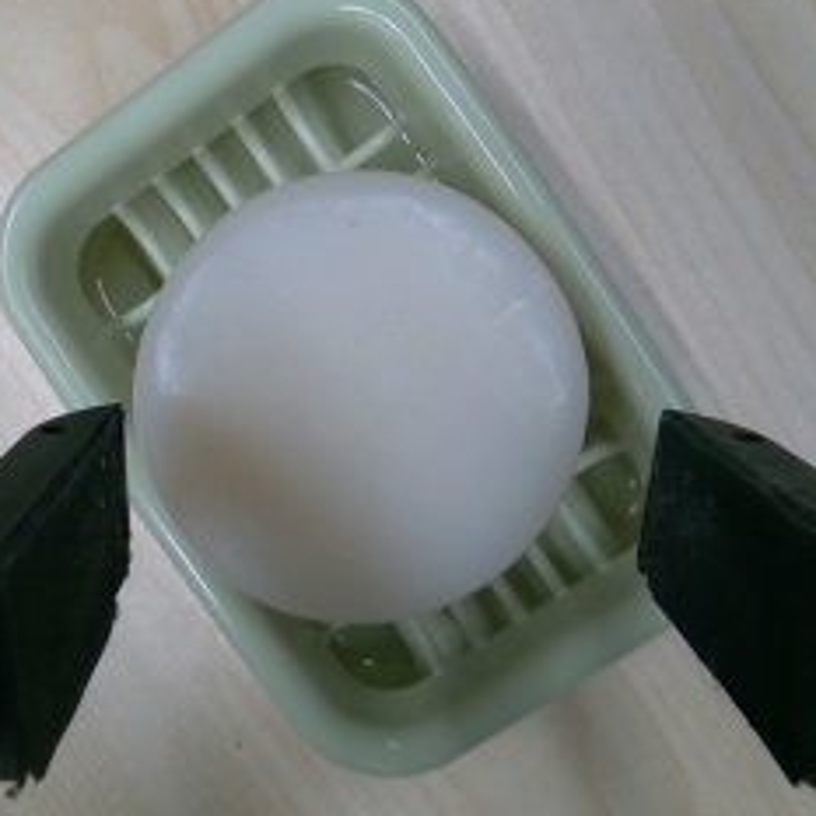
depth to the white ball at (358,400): 10 cm.
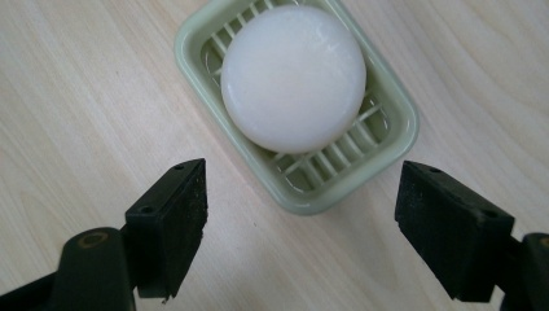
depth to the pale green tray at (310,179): 16 cm.
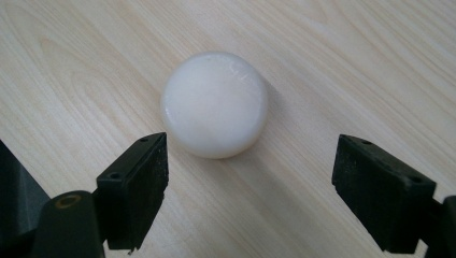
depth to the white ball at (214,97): 14 cm.
